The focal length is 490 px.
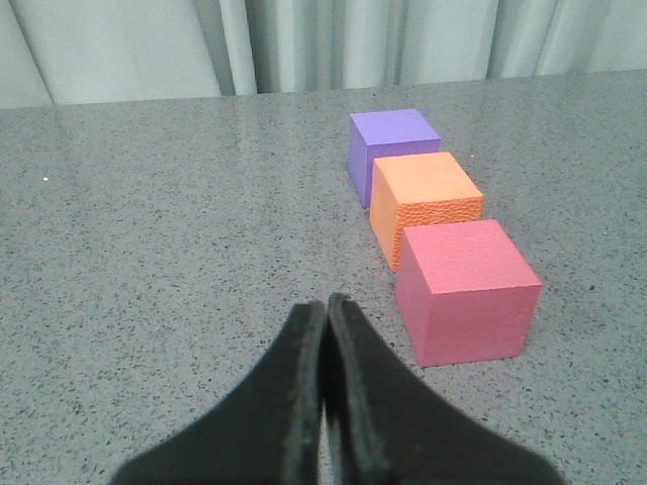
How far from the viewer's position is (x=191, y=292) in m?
0.339

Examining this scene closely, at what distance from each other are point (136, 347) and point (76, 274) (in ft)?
0.304

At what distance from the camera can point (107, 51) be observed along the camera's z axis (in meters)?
0.582

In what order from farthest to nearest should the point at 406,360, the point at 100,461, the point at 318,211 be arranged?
the point at 318,211
the point at 406,360
the point at 100,461

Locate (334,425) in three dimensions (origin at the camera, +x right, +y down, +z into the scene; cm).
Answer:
(0.2, 4.0, 9.6)

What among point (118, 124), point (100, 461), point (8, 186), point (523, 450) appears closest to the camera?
point (523, 450)

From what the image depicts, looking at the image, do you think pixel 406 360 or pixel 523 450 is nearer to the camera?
pixel 523 450

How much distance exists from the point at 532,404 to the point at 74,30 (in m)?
0.585

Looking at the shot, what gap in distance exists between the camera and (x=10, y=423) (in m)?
0.262

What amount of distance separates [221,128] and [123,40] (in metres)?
0.161

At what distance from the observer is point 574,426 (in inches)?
10.17

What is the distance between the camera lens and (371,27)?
1.998ft

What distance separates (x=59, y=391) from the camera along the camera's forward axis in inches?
10.92

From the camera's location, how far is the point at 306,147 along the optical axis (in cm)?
51.3

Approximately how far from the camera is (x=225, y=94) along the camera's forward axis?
645 millimetres

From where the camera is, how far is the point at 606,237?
385 mm

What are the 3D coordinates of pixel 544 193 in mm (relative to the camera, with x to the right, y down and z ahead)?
(194, -23, 439)

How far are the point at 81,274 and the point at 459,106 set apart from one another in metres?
0.447

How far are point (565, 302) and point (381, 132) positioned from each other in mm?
186

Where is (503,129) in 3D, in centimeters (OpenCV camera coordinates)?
(19.6, -9.9, 54.4)

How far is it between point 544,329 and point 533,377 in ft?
0.130

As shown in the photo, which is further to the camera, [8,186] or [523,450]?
[8,186]

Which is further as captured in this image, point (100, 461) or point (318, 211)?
point (318, 211)
